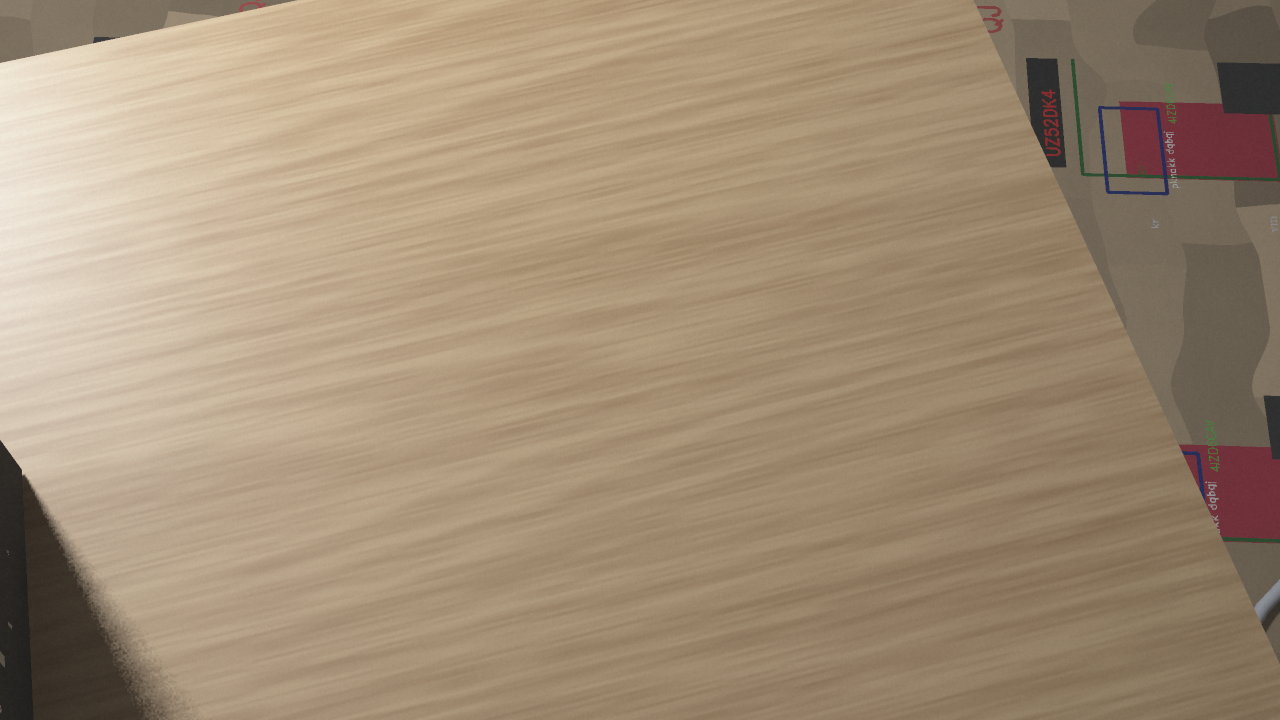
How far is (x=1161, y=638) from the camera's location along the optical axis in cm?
36.3

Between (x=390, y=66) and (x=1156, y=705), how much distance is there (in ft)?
0.761

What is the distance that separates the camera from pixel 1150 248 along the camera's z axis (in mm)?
973

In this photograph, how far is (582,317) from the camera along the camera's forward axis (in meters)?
0.404

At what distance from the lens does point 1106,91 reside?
3.368 ft

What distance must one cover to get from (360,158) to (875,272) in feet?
0.409

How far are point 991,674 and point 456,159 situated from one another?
0.172 m

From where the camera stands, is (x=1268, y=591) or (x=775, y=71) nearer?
(x=775, y=71)

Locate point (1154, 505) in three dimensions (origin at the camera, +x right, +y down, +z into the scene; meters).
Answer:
(0.108, 0.031, 0.378)

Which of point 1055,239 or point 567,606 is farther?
point 1055,239

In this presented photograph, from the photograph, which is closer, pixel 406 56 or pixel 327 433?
pixel 327 433

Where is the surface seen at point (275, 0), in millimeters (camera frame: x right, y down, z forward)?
(-218, -215, 1075)

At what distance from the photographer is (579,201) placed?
42.0cm

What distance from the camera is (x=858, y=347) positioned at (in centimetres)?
39.8

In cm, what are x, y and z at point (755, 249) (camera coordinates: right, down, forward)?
(2.6, -2.5, 41.2)

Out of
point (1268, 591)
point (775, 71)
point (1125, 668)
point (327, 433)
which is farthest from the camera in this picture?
point (1268, 591)

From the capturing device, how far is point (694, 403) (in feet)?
1.287

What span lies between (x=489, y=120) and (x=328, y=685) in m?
0.144

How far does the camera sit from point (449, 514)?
380 millimetres

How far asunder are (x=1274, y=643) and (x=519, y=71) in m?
0.575

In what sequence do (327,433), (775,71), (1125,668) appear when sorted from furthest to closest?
(775,71) → (327,433) → (1125,668)

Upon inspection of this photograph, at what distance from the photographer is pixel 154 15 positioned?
3.516 feet

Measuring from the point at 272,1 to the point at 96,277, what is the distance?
697 mm
